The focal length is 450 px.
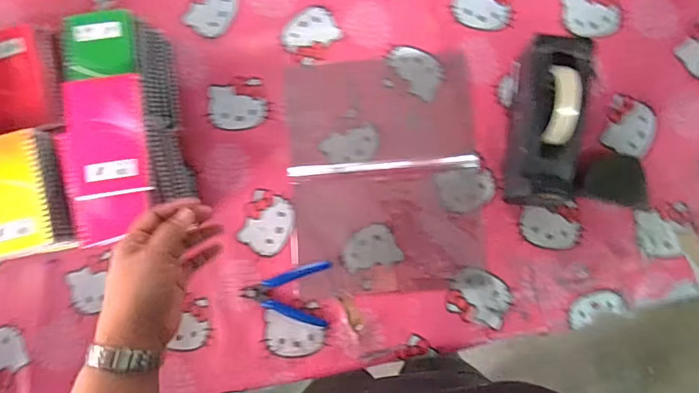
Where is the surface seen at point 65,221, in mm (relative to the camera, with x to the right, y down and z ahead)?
(-317, 28, 527)

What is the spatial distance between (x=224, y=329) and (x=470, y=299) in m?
0.33

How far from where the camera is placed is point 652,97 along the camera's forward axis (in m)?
0.58

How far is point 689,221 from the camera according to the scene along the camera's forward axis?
0.58 meters

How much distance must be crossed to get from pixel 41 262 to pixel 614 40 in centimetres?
84.6

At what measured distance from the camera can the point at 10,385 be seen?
635mm

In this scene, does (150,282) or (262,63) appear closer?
(150,282)

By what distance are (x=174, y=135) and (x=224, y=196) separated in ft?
0.34

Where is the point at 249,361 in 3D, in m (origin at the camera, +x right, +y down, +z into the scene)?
(-0.130, 0.217, 0.607)

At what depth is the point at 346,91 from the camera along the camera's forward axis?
2.045ft

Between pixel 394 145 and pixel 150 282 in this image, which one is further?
pixel 394 145

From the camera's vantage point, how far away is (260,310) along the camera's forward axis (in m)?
0.61

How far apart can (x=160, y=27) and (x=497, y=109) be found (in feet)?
1.57

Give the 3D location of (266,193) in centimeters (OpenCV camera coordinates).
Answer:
(-11.2, -0.4, 62.2)

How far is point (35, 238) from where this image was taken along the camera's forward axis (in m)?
0.52

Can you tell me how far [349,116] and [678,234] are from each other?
0.47 metres

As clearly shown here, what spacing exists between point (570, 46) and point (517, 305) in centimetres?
33.2

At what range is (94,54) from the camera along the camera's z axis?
57.1 centimetres

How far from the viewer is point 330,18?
624 mm

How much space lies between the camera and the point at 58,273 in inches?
25.43
